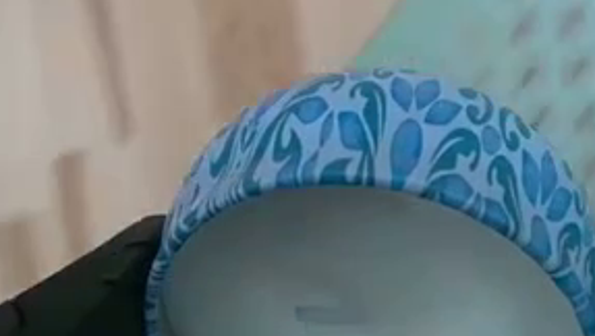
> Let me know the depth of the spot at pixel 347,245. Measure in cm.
9.0 centimeters
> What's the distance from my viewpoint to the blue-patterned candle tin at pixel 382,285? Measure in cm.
9.2 centimeters
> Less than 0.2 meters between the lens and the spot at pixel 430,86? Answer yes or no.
yes
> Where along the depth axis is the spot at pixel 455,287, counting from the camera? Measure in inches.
3.5 inches
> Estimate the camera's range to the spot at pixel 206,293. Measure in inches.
3.7 inches
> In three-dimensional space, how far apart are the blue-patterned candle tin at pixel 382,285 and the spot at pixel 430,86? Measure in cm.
2.8 centimeters
